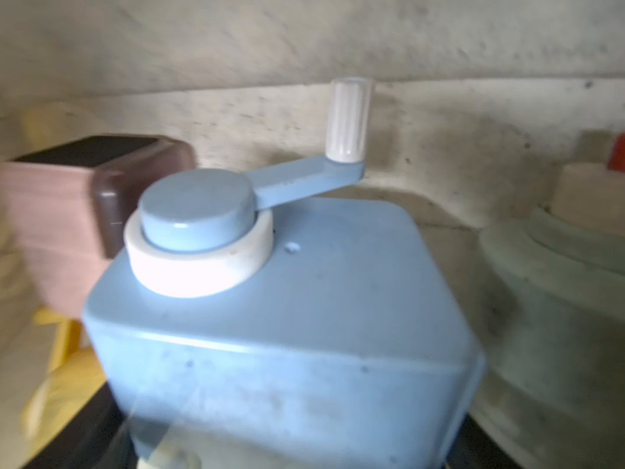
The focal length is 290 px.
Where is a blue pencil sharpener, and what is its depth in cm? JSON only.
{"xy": [276, 323], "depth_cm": 5.4}
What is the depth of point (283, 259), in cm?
6.7
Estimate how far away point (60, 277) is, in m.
0.137
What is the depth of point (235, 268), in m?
0.060
